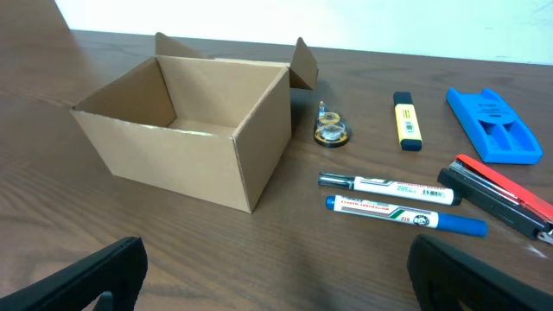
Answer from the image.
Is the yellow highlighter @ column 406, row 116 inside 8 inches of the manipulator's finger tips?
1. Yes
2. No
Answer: 2.
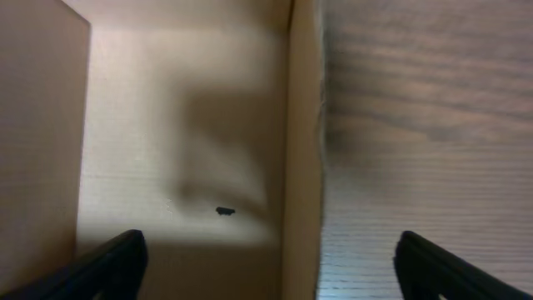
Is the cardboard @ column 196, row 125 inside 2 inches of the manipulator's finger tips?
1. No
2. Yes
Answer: 1.
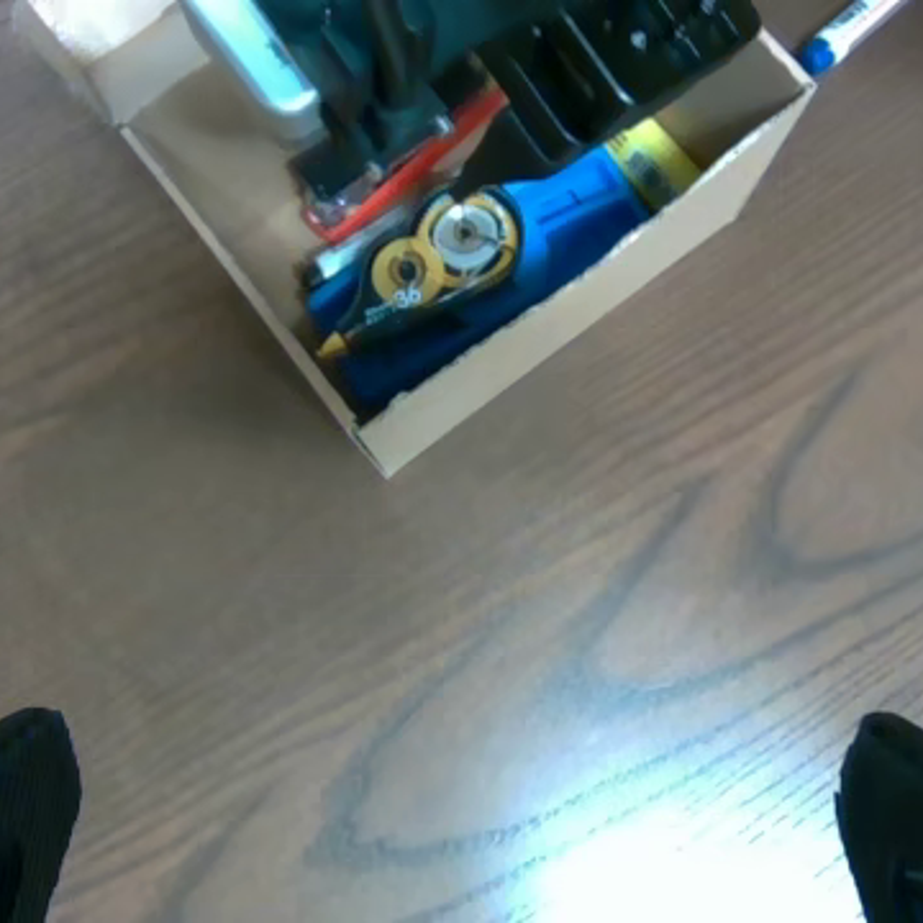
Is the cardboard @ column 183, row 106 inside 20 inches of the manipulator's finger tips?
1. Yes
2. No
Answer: 1.
